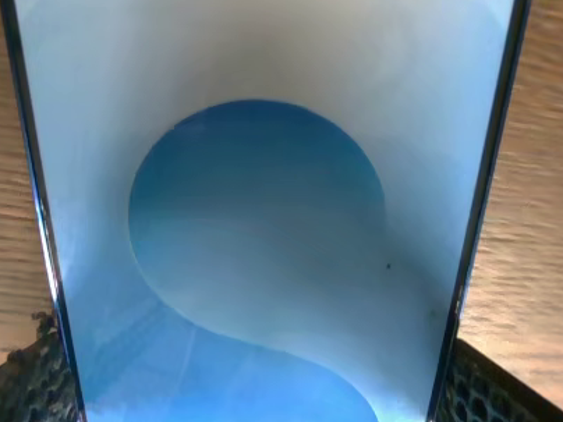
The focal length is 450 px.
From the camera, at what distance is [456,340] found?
0.297 ft

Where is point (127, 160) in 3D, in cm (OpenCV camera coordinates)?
(-2.6, -0.8, 7.5)

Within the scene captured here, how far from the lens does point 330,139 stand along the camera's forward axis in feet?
0.25

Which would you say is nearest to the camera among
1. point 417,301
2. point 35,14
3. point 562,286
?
point 35,14

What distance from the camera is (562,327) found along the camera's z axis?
0.12 meters

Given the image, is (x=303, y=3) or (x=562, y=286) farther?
(x=562, y=286)

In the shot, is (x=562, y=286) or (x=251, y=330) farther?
(x=562, y=286)

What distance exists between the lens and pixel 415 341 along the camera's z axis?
0.295 ft

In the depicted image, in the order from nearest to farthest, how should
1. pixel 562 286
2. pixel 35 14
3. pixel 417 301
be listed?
pixel 35 14, pixel 417 301, pixel 562 286

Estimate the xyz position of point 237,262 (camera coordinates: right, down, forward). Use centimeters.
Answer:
(-0.8, 0.9, 8.2)

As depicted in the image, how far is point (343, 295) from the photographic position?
8.6 cm

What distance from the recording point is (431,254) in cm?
8.3

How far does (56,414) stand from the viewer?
0.290ft

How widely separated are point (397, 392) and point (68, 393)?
6.7 centimetres

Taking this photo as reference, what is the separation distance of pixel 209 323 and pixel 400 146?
0.156 ft

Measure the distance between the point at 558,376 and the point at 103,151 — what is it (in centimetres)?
13.3

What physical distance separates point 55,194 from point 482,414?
0.08 meters

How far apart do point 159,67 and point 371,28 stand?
1.32 inches

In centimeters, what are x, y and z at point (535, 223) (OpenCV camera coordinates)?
(5.9, 0.3, 10.7)

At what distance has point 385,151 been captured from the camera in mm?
76

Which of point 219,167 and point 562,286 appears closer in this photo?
point 219,167

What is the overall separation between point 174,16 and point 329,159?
0.03m

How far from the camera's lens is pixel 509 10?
0.223 feet
